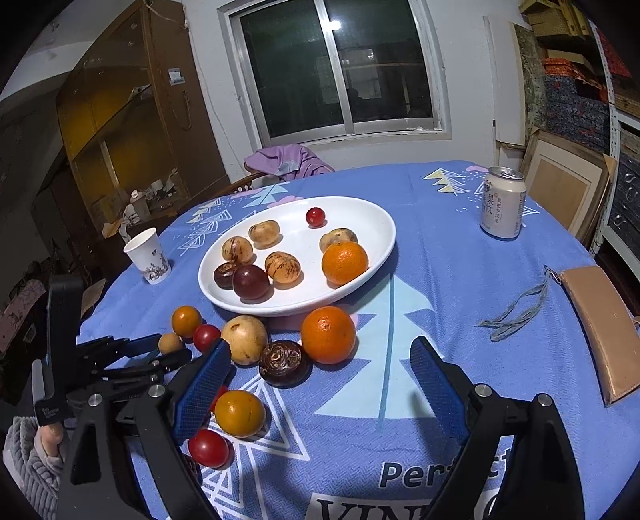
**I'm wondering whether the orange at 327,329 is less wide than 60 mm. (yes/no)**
yes

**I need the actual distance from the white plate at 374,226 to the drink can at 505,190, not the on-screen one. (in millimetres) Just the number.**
188

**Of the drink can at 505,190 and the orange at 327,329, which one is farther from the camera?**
drink can

